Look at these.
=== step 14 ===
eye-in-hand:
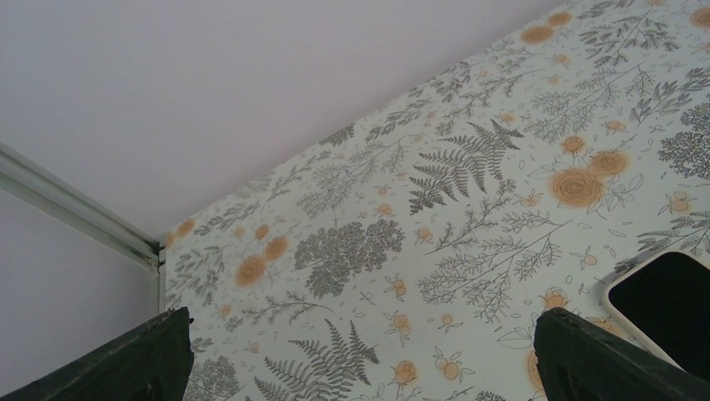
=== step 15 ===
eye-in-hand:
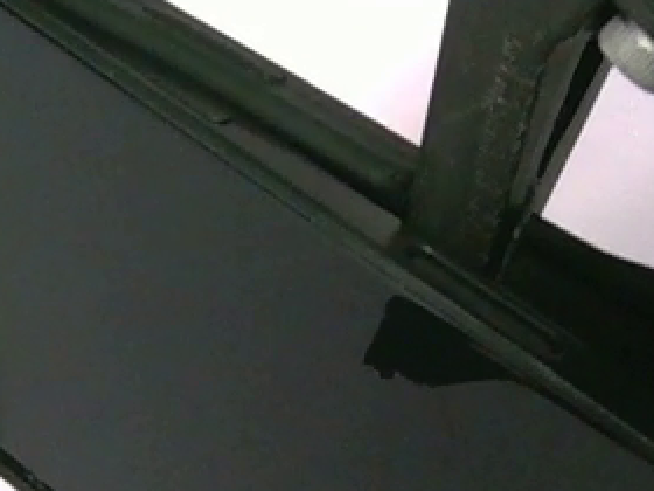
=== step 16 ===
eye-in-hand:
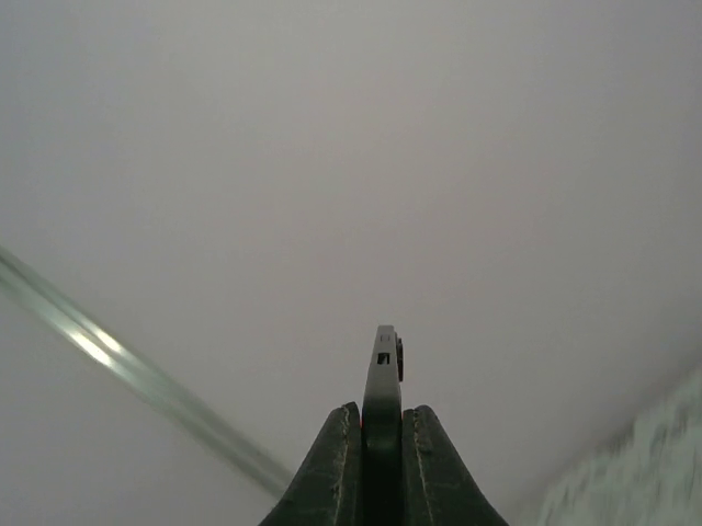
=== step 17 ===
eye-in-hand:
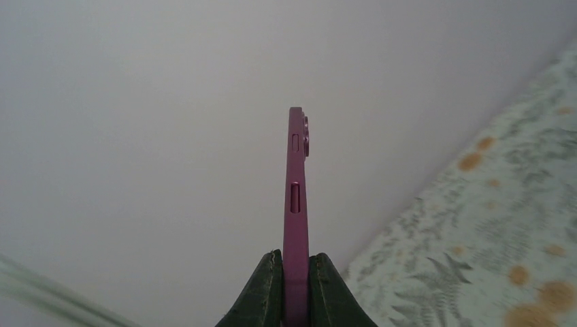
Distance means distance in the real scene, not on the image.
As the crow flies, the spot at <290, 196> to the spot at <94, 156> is forty-five centimetres.
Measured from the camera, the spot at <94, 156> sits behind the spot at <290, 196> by thirty-four centimetres.
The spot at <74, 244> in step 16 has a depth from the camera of sixty centimetres.
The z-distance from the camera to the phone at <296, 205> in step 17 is ten centimetres.
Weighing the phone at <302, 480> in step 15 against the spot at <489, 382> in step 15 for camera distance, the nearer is the spot at <489, 382> in step 15.
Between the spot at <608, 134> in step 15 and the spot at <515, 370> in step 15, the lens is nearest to the spot at <515, 370> in step 15.
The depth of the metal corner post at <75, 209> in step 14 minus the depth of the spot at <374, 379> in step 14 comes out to fifteen centimetres.
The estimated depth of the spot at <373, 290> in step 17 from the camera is forty-eight centimetres.
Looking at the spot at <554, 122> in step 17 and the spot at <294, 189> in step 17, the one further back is the spot at <554, 122> in step 17.
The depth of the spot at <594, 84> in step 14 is forty-one centimetres.
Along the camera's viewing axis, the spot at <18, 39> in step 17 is thirty-eight centimetres out.
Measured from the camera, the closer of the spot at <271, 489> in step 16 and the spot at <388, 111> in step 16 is the spot at <388, 111> in step 16.
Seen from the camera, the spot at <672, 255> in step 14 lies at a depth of twenty-eight centimetres.
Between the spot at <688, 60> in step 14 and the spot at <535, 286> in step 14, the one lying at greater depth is the spot at <688, 60> in step 14.
